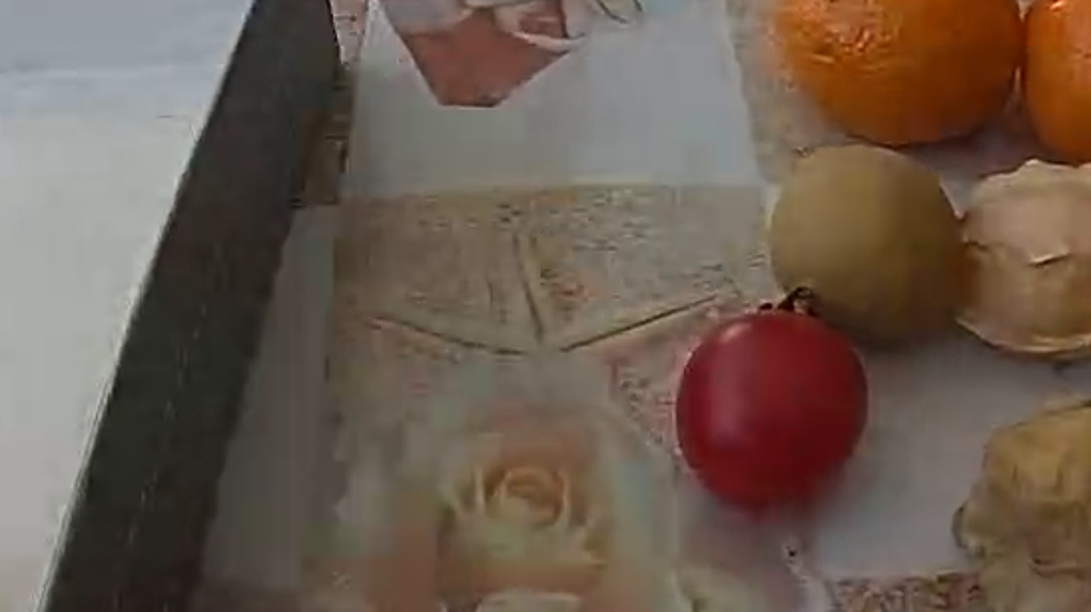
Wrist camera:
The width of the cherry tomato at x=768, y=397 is 2.4cm.
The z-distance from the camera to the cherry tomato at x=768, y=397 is 13.9cm.
